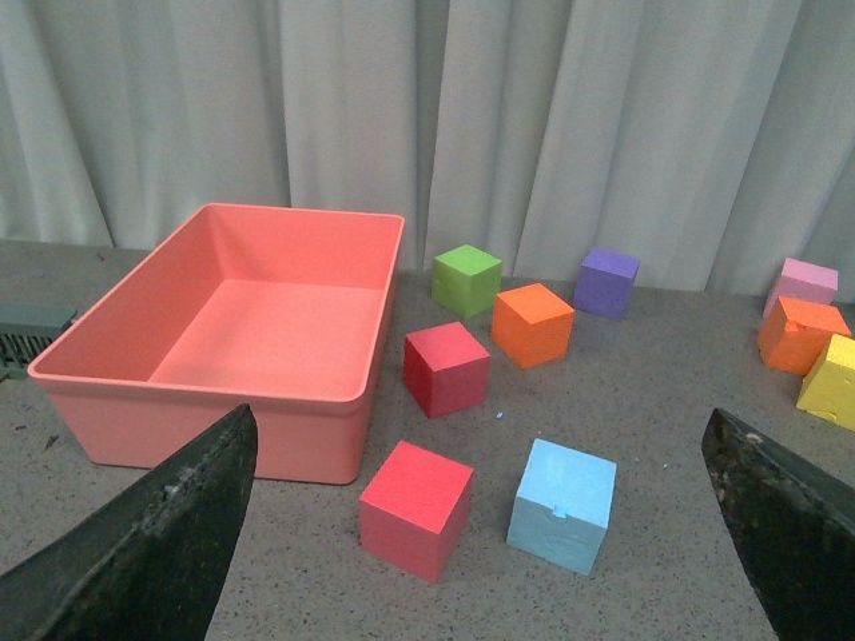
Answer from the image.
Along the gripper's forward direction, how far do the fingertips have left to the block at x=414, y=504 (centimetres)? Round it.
Approximately 16 cm.
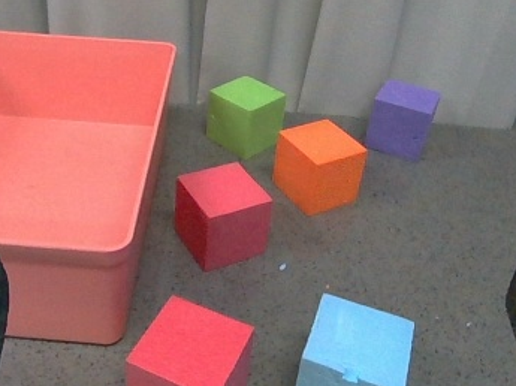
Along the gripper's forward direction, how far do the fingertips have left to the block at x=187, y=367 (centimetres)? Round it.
Approximately 16 cm.
